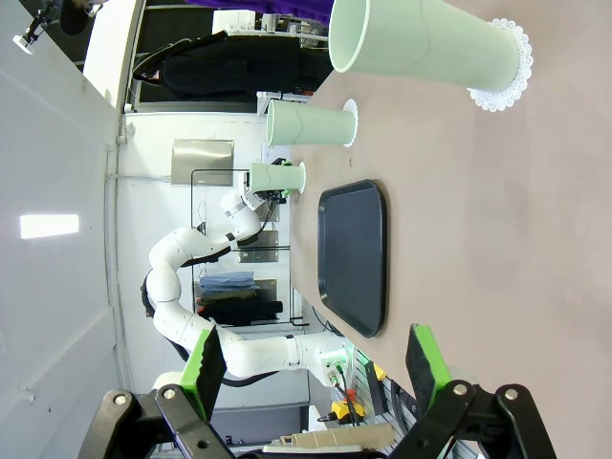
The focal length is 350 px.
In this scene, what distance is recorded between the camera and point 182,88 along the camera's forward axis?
7.241ft

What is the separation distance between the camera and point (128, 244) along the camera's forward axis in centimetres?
401.0

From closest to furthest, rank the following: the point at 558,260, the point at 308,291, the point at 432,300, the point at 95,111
the point at 558,260
the point at 432,300
the point at 308,291
the point at 95,111

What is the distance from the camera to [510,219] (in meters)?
0.280

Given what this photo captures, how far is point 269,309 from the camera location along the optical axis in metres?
4.308

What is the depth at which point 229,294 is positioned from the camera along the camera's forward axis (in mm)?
4136

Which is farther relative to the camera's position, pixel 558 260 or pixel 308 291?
pixel 308 291

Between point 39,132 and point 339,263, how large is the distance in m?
2.816

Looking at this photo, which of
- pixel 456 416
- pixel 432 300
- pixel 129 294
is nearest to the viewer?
pixel 456 416

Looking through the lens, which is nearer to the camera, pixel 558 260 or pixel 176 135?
pixel 558 260

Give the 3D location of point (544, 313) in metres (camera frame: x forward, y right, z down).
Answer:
(0.238, 0.193, 0.062)

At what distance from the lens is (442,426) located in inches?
3.10

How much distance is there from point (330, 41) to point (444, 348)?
352 millimetres

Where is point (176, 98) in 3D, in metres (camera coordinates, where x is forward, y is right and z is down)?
(4.147, -1.803, -1.866)

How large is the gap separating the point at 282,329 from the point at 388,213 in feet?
13.451

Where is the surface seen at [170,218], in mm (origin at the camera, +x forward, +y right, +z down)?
(4145, -1779, -256)

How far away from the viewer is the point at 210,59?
2066mm

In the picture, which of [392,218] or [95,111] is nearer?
[392,218]

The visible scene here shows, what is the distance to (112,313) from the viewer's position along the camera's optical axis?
12.251 ft

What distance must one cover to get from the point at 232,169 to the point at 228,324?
77.79 inches

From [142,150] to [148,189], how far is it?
53.7cm

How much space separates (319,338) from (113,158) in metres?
3.957

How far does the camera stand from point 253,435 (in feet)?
14.993
